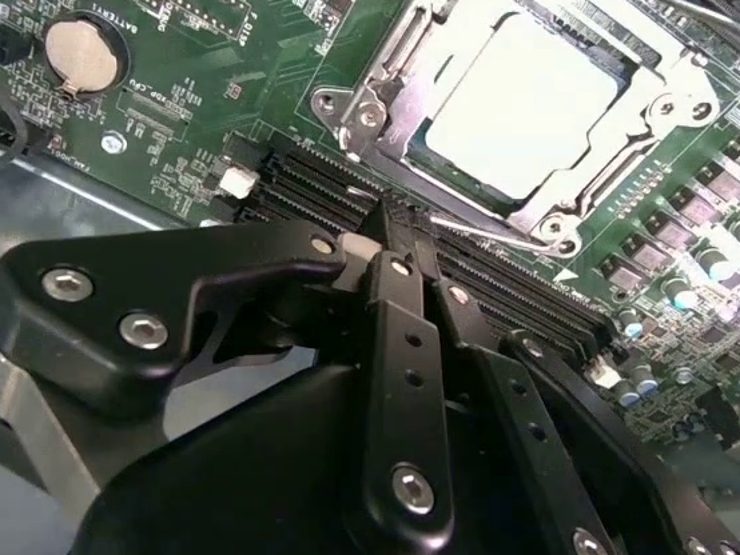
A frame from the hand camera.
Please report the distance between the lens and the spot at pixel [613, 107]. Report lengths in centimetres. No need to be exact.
15 cm

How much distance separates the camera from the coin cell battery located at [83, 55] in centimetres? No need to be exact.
14 cm

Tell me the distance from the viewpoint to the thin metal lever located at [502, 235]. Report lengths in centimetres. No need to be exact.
18 cm

